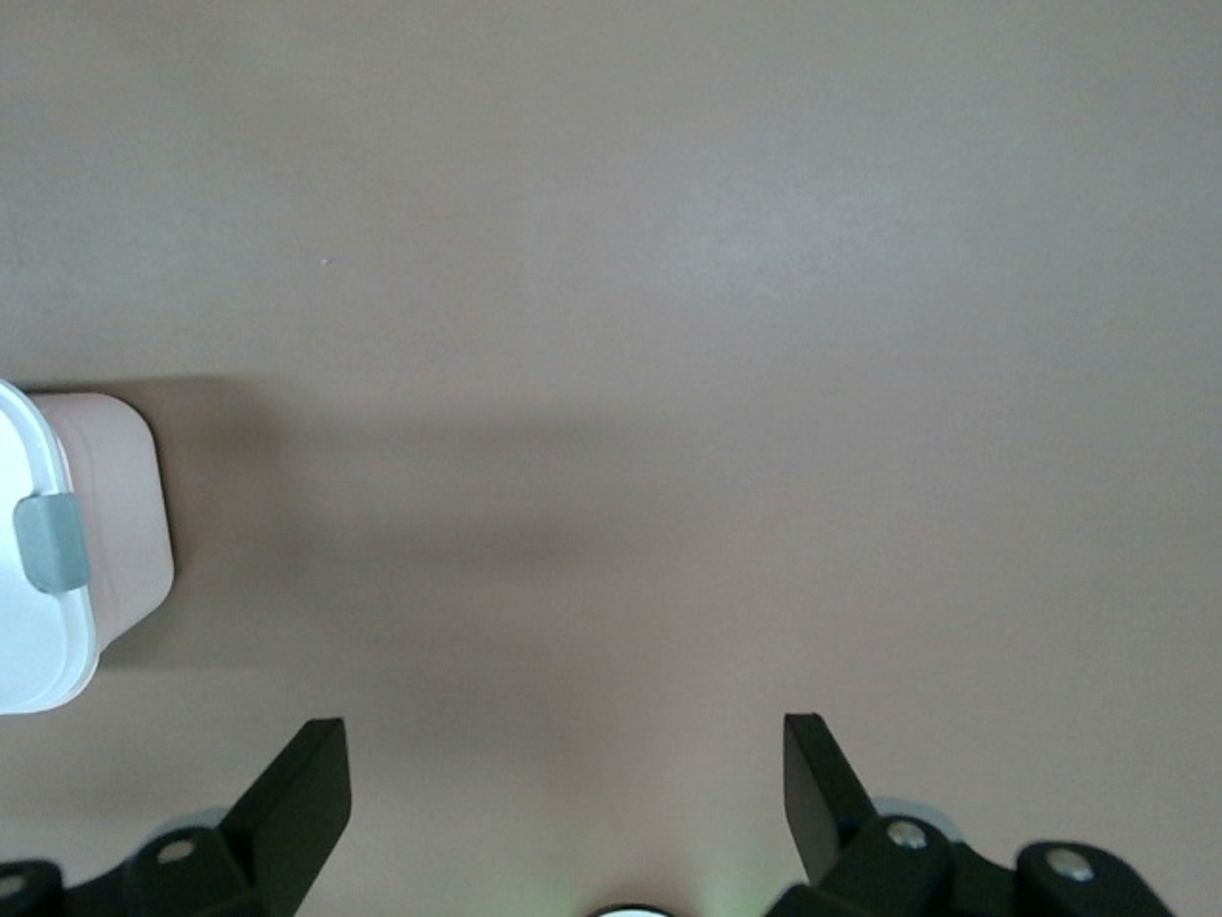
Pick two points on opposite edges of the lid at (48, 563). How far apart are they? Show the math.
Real size ≈ 19.7 cm
Edges: (48, 425), (48, 707)
Size in the image = 707 − 425 = 282 px
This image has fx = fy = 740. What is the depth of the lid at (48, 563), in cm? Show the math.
Distance from the camera = focal length × real size ÷ size in the image = 740 × 19.7 ÷ 282 = 51.7 cm
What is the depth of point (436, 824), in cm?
68.6
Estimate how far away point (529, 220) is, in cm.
57.3
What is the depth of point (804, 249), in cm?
56.7
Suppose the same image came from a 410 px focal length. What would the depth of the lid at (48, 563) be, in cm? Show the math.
Distance from the camera = focal length × real size ÷ size in the image = 410 × 19.7 ÷ 282 = 28.6 cm
